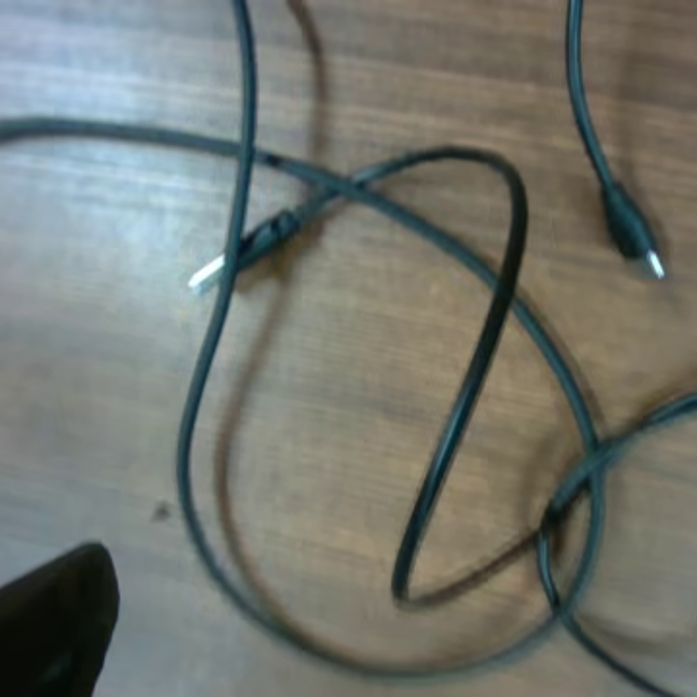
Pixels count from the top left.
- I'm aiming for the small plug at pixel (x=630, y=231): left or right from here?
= right
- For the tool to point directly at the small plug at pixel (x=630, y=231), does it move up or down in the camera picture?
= up
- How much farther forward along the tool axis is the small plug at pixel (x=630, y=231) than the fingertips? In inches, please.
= 3.9
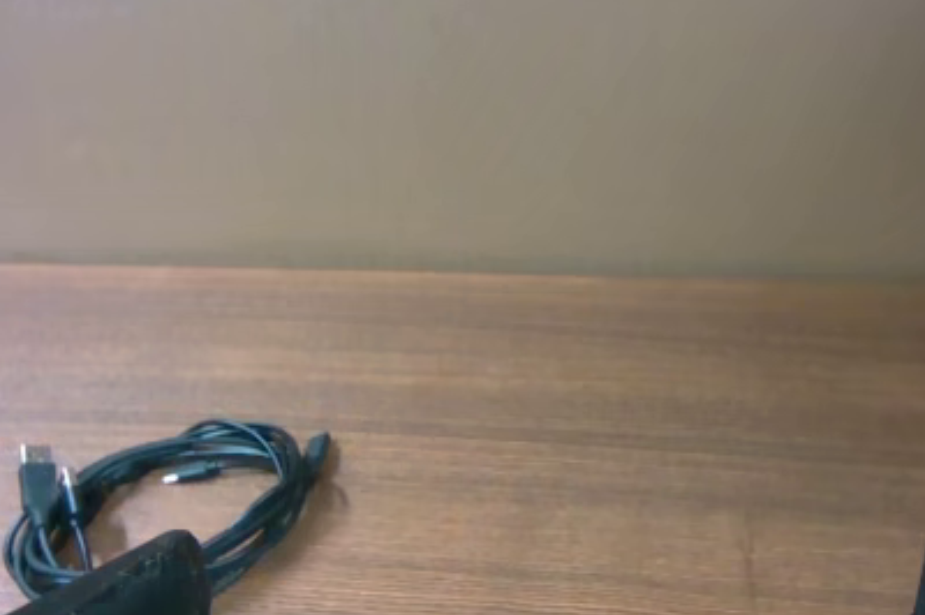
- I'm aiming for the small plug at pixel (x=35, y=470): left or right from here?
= left
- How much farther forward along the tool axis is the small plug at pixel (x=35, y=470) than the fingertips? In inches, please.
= 8.4
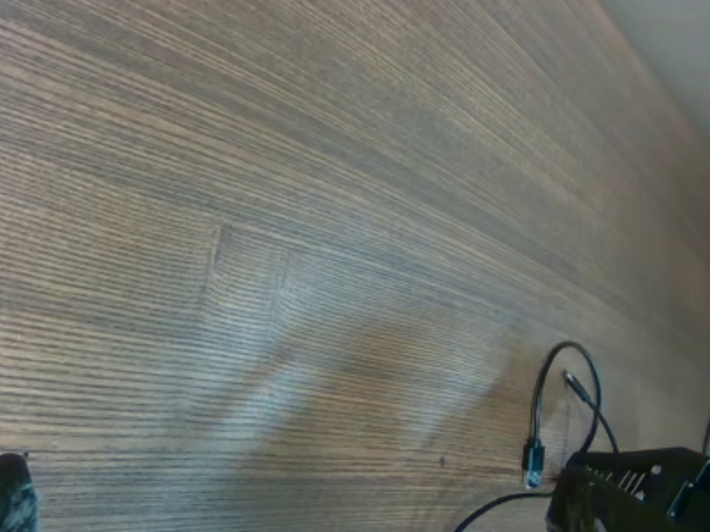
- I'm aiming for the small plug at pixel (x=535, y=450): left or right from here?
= right
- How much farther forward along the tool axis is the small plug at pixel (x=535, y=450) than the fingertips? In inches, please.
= 9.6
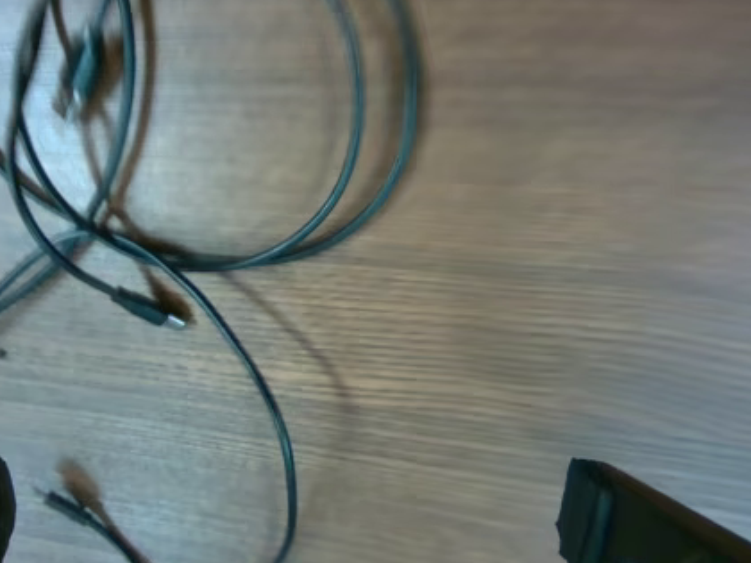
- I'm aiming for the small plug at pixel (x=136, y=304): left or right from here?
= left
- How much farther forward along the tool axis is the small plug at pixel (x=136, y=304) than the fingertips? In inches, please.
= 5.3
